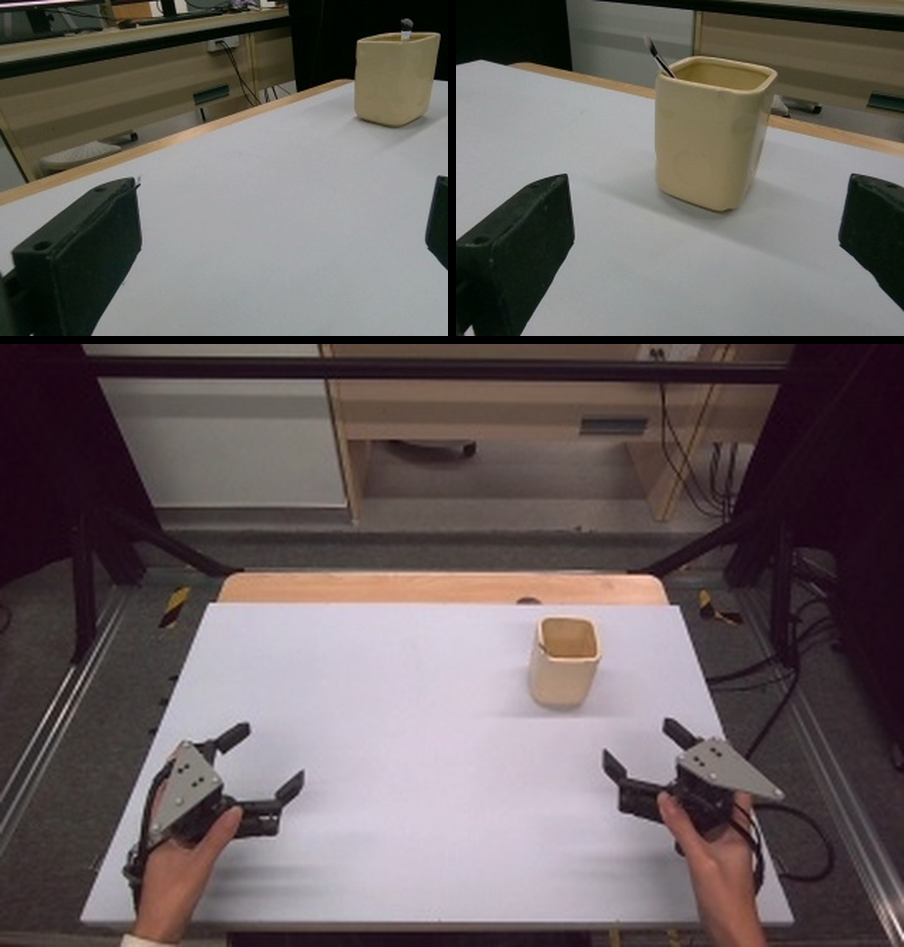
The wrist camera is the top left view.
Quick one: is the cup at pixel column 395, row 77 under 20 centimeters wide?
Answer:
Yes
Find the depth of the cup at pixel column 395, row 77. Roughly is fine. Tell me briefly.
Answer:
The cup at pixel column 395, row 77 lies at roughly 38 centimeters from the camera.
